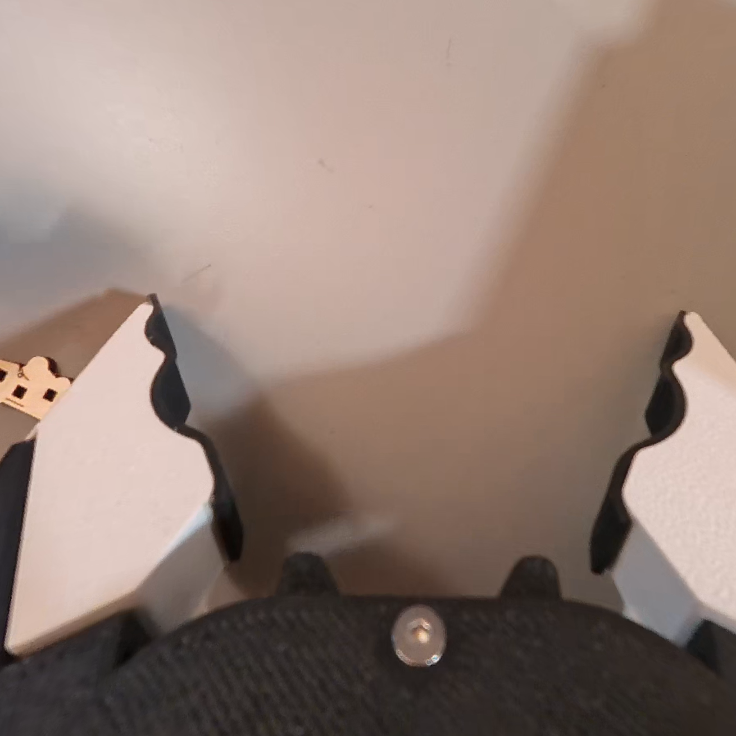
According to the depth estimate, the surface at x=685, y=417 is 8 centimetres from the camera.
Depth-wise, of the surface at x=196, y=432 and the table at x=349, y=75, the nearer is the surface at x=196, y=432.
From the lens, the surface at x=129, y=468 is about 8 centimetres away.
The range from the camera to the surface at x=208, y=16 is 15 centimetres.
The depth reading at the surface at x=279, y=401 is 14 centimetres.
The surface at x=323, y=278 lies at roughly 14 centimetres from the camera.
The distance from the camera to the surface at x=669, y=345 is 11 centimetres.
